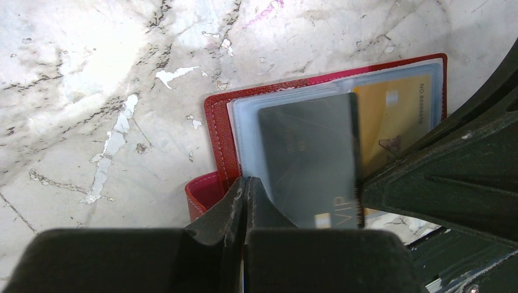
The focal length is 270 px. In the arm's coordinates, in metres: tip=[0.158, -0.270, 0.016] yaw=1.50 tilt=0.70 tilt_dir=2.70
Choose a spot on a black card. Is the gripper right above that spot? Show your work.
Black card: pixel (308, 127)
Going straight down, the gripper lands at: (245, 178)
Error right in the image ≈ 0.035 m
Error up in the image ≈ 0.030 m
Image right, in the arm's axes = (cos(yaw), sin(yaw)) = (cos(1.50), sin(1.50)) = (0.071, 0.997)
Image up, in the arm's axes = (-sin(yaw), cos(yaw)) = (-0.997, 0.071)
Move = error right × image right + error up × image up = 0.035 × (0.071, 0.997) + 0.030 × (-0.997, 0.071) = (-0.027, 0.037) m
New position = tip + move = (0.158, -0.270) + (-0.027, 0.037) = (0.131, -0.233) m
Length of the move = √((-0.027)² + 0.037²) = 0.046 m
Lined up (within 0.02 m)? 0.046 ≥ 0.02, so no
